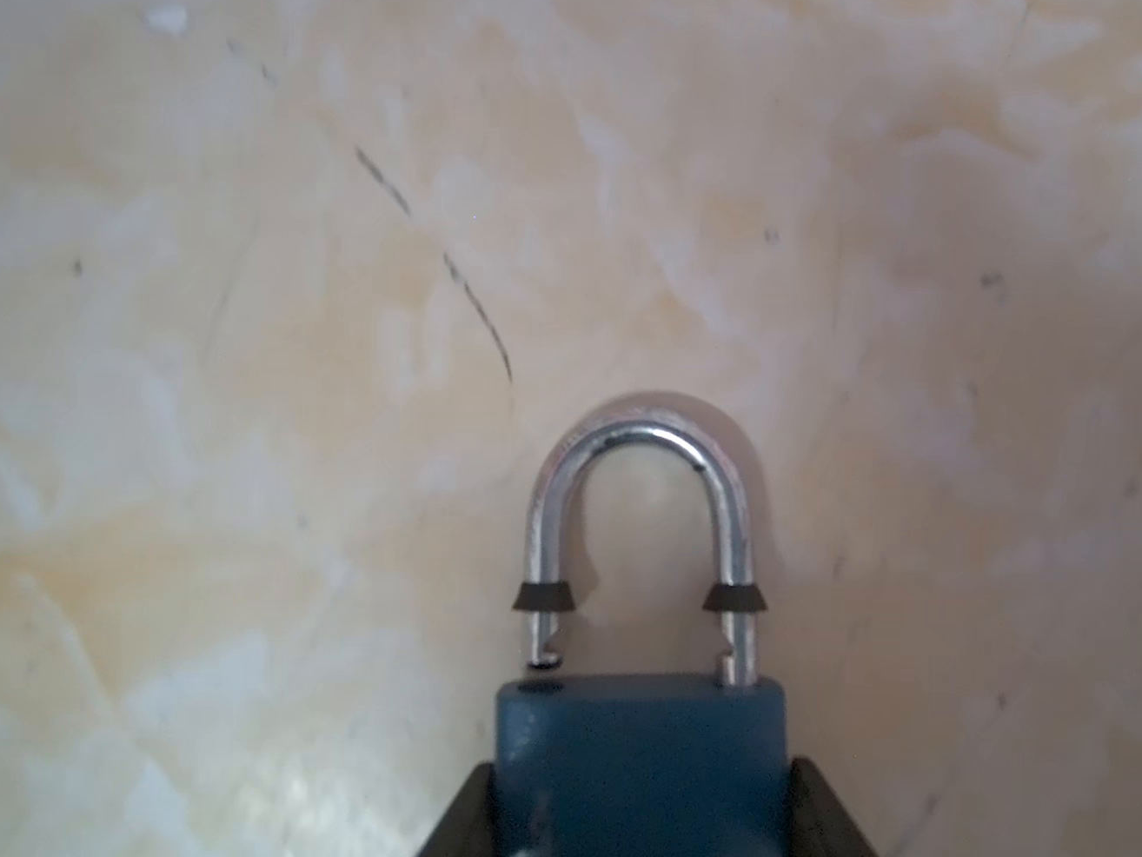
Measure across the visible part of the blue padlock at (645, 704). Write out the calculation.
True span ~ 4.2 cm
Edges: (497, 707), (784, 702)
Span in the image = sqrt((784 - 497)**2 + (707 - 702)**2) = 287 px
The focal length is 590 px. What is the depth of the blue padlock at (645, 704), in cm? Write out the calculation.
Distance from the camera = focal length * true span / span in the image = 590 * 4.2 / 287 = 8.6 cm
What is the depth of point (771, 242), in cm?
10.6
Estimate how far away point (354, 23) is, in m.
0.106
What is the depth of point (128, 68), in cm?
10.4
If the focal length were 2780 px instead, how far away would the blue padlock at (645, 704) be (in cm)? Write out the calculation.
Distance from the camera = focal length * true span / span in the image = 2780 * 4.2 / 287 = 40.7 cm
